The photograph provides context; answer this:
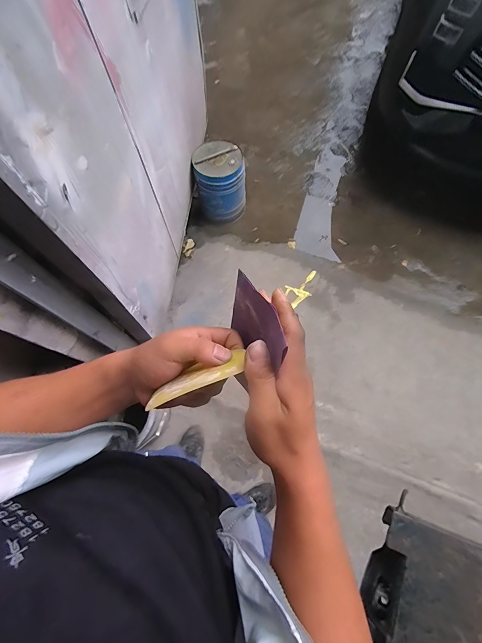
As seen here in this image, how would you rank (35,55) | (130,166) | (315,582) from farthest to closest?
1. (130,166)
2. (35,55)
3. (315,582)

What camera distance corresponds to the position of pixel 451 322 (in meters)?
1.537

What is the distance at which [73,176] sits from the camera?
63.8cm

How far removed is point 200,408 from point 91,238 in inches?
33.23

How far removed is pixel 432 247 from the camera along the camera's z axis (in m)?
1.743

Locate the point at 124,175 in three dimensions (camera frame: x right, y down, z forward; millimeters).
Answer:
(-323, -406, 855)

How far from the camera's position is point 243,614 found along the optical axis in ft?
0.773

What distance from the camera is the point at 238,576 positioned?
0.247 meters

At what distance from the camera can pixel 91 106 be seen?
676 millimetres

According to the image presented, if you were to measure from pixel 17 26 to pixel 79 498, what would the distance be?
2.185ft

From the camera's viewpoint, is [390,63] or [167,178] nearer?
[167,178]

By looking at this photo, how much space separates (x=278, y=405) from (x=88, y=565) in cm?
16.7

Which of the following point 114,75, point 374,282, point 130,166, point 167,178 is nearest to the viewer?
point 114,75

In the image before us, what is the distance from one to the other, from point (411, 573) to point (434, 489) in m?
0.795

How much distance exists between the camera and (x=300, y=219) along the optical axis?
1.844 meters

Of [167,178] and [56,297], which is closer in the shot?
[56,297]

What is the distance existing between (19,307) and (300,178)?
1.737 metres

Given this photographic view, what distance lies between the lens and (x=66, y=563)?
197mm

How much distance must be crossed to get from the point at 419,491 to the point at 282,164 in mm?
1894

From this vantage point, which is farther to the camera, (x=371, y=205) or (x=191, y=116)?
(x=371, y=205)

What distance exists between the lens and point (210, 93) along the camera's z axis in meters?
2.203

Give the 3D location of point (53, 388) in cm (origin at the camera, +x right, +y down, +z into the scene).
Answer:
(-18.5, 6.6, 30.4)

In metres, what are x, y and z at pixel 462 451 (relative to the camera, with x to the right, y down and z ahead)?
(0.892, 0.524, 1.242)
